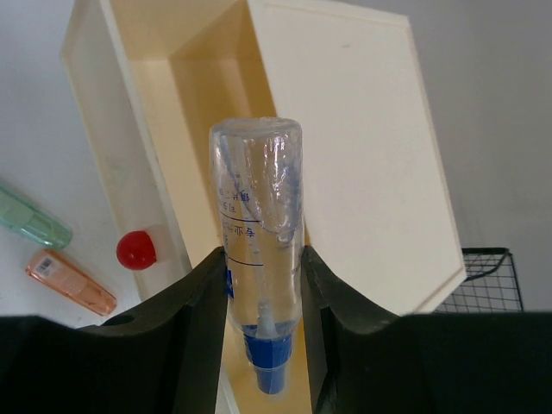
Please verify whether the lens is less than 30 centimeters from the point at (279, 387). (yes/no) Yes.
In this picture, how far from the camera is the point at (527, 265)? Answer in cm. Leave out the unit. 42.8
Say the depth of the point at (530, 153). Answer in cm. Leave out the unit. 39.5
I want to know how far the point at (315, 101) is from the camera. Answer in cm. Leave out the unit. 19.7
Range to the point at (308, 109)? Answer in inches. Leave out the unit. 7.6
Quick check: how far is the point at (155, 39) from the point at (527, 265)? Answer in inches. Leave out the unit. 19.0
